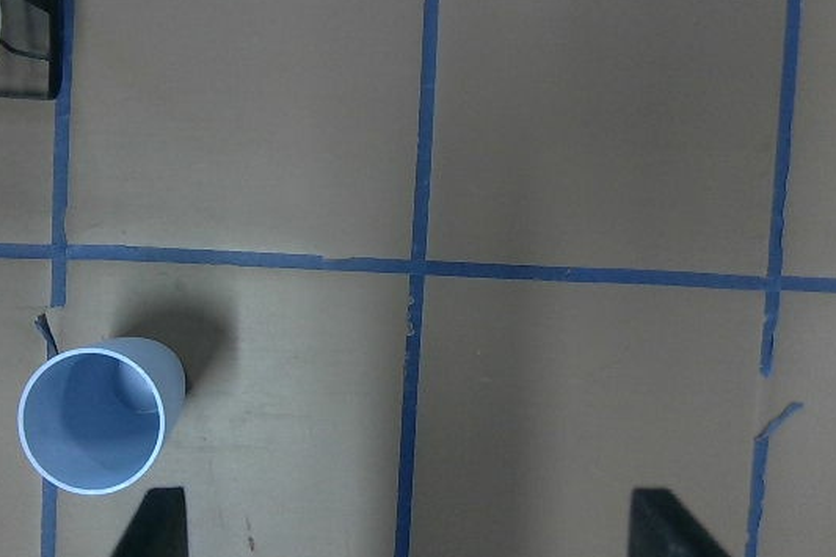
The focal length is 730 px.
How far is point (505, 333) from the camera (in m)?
0.488
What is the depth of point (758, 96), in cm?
48.2
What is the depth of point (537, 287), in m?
0.487
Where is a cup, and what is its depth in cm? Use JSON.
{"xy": [99, 407], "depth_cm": 46.6}
